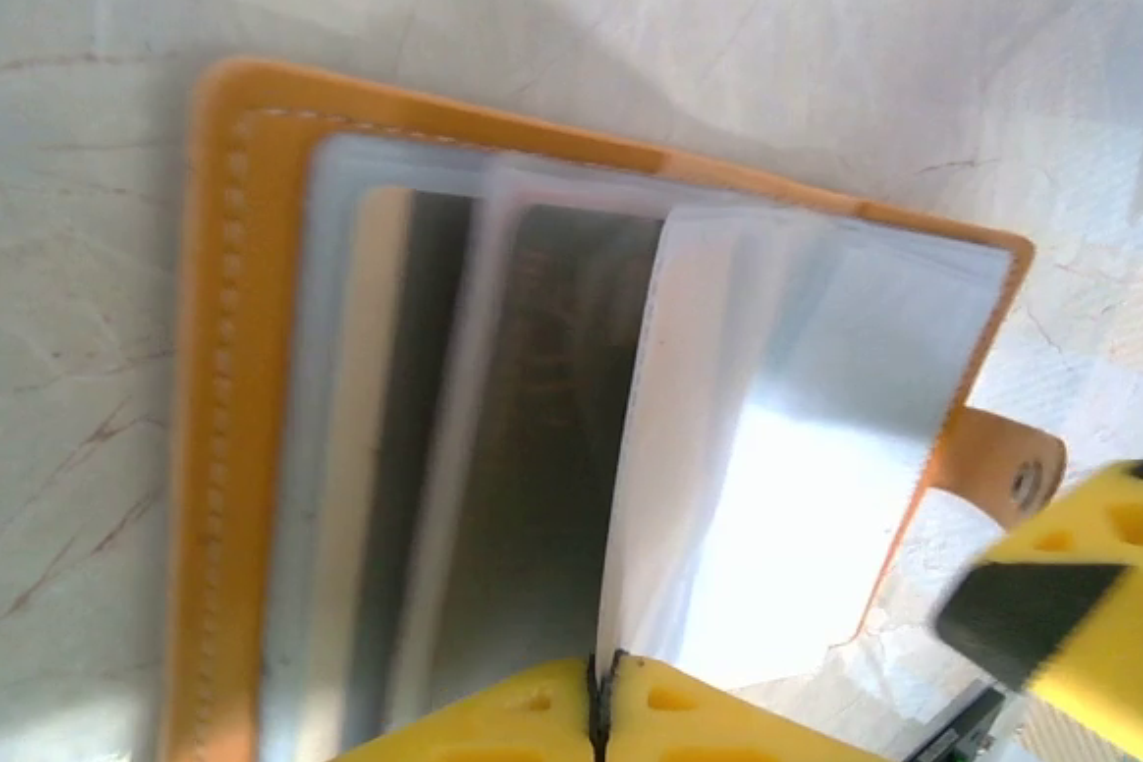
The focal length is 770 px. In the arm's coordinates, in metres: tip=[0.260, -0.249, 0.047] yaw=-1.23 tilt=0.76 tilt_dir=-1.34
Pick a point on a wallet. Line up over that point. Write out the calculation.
Wallet: at (222, 330)
Going straight down, the gripper lands at: (483, 602)
Offset right in the picture ≈ -0.023 m
Offset up in the picture ≈ 0.048 m
Picture right, in the arm's axes = (cos(yaw), sin(yaw)) = (cos(-1.23), sin(-1.23)) = (0.334, -0.942)
Picture up, in the arm's axes = (-sin(yaw), cos(yaw)) = (0.942, 0.334)
Move = offset right * picture right + offset up * picture up = -0.023 * (0.334, -0.942) + 0.048 * (0.942, 0.334) = (0.038, 0.038) m
Goal = tip + move = (0.260, -0.249) + (0.038, 0.038) = (0.298, -0.211) m
Length of the move = sqrt(0.038^2 + 0.038^2) = 0.054 m
Lined up before the move (within 0.02 m)? 0.054 >= 0.02, so no
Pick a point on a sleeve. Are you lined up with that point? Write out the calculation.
Sleeve: at (800, 450)
Going straight down, the gripper lands at: (483, 602)
Offset right in the picture ≈ 0.081 m
Offset up in the picture ≈ -0.012 m, ignoring height (the point only appears above the landing spot because of the viewpoint)
Picture right, in the arm's axes = (cos(yaw), sin(yaw)) = (cos(-1.23), sin(-1.23)) = (0.334, -0.942)
Picture up, in the arm's axes = (-sin(yaw), cos(yaw)) = (0.942, 0.334)
Move = offset right * picture right + offset up * picture up = 0.081 * (0.334, -0.942) + (-0.012) * (0.942, 0.334) = (0.016, -0.080) m
Goal = tip + move = (0.260, -0.249) + (0.016, -0.080) = (0.276, -0.329) m
Length of the move = sqrt(0.016^2 + (-0.080)^2) = 0.082 m
Lined up (within 0.02 m)? 0.082 >= 0.02, so no
